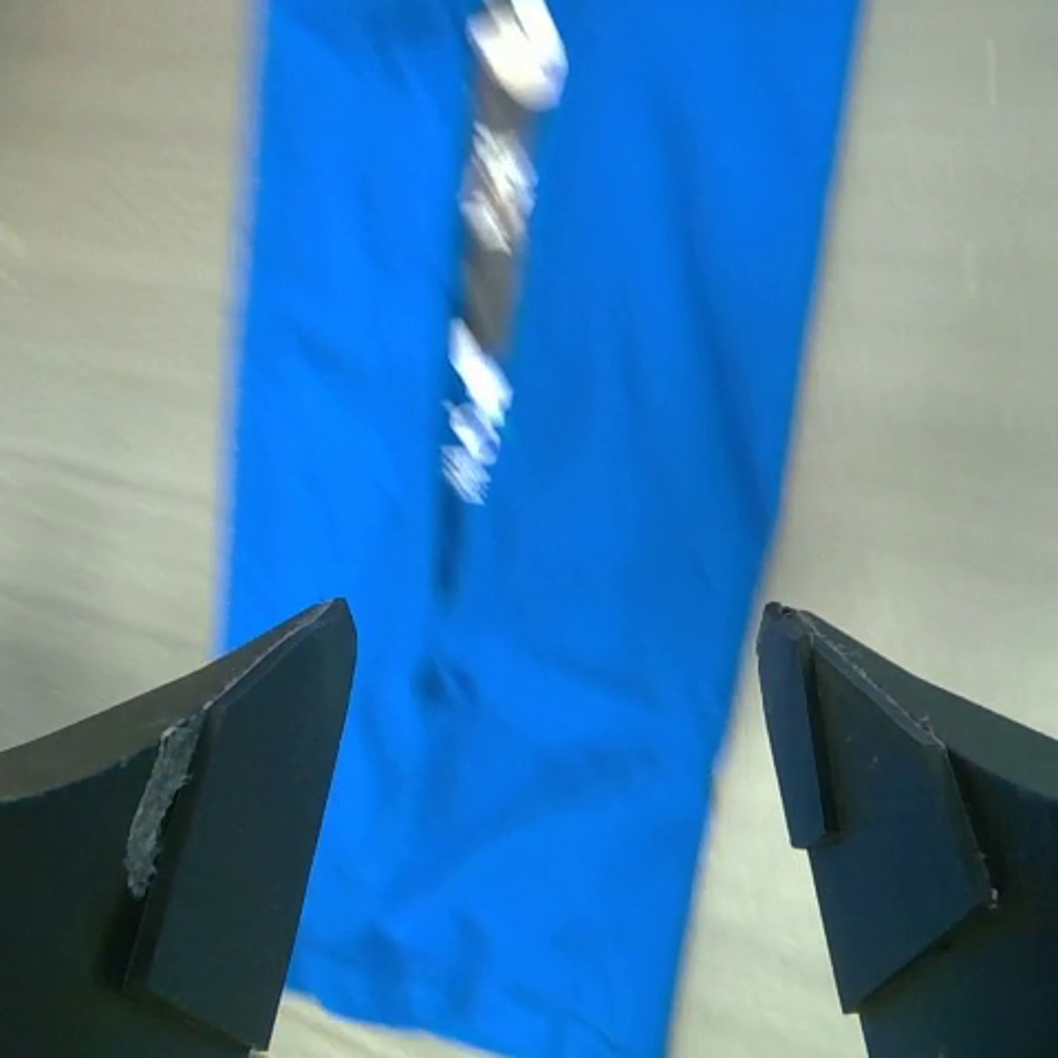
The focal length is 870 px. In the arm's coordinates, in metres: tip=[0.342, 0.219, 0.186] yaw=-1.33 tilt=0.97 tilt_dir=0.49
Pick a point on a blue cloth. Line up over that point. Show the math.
Blue cloth: pixel (497, 904)
Where the gripper would land: (721, 603)
Gap right in the image ≈ -0.085 m
Gap up in the image ≈ -0.114 m
Image right, in the arm's axes = (cos(yaw), sin(yaw)) = (cos(-1.33), sin(-1.33)) = (0.238, -0.971)
Image up, in the arm's axes = (-sin(yaw), cos(yaw)) = (0.971, 0.238)
Move = gap right × image right + gap up × image up = -0.085 × (0.238, -0.971) + (-0.114) × (0.971, 0.238) = (-0.131, 0.055) m
New position = tip + move = (0.342, 0.219) + (-0.131, 0.055) = (0.211, 0.274) m
Length of the move = √((-0.131)² + 0.055²) = 0.142 m
Lined up to begin with (within 0.02 m)? 0.142 ≥ 0.02, so no
